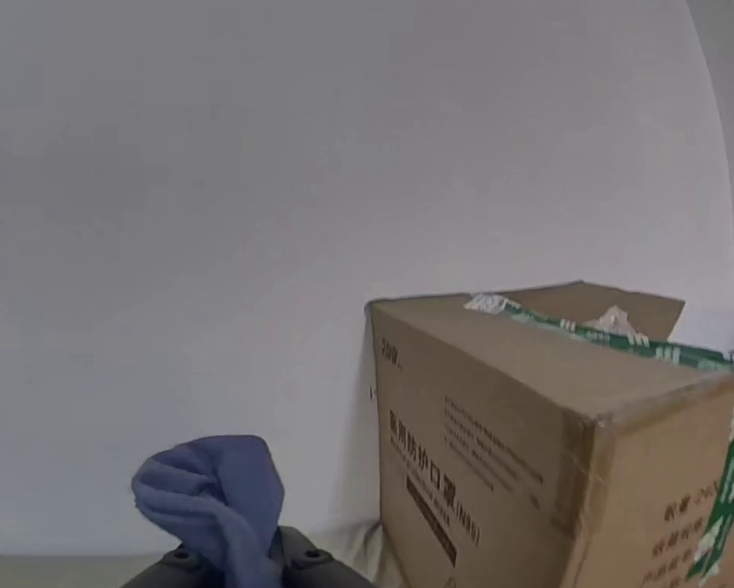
Prompt: Report the depth value at pixel (513, 462).
Response: 15.7 inches.

Prompt: Report the depth value at pixel (528, 19).
Response: 36.9 inches.

Prompt: Report the depth value at pixel (224, 266).
Response: 31.1 inches.

